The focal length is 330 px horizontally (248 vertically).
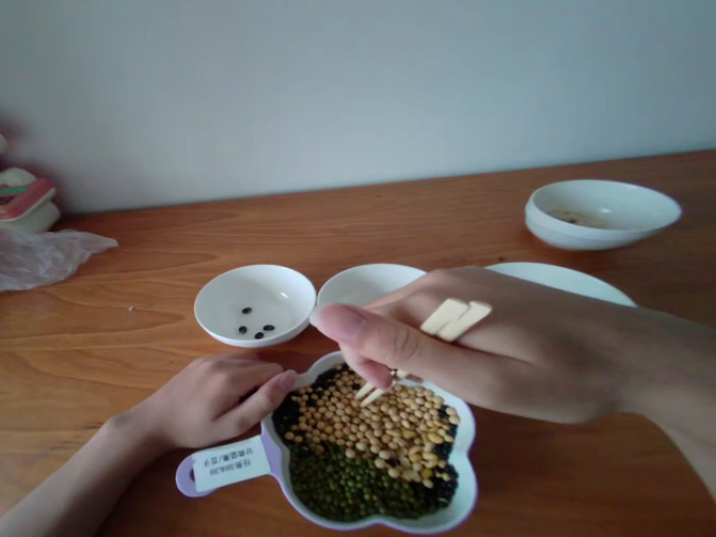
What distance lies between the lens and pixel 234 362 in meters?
0.244

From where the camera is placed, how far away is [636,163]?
68.6 centimetres

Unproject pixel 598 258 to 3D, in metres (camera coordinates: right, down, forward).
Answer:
(0.247, -0.011, 0.450)

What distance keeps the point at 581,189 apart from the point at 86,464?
58.0cm

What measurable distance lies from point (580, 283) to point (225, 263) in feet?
1.164

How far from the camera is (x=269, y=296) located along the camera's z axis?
29.4 cm

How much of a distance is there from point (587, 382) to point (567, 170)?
2.083ft

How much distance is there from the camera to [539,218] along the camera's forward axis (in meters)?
0.430

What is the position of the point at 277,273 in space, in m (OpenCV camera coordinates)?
(-0.078, 0.006, 0.311)

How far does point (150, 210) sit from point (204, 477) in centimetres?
54.3

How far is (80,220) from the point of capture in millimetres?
473

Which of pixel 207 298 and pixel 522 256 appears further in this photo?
pixel 522 256

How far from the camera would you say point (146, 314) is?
33.6cm

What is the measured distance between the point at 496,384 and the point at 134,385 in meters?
0.310

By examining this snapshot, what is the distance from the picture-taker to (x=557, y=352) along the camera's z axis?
13.0 centimetres

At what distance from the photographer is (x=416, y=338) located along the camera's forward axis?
0.125 m

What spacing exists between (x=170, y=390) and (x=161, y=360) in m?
0.083

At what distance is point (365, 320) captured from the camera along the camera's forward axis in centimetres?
12.8

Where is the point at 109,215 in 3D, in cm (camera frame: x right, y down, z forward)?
(-43.6, -12.9, 49.9)
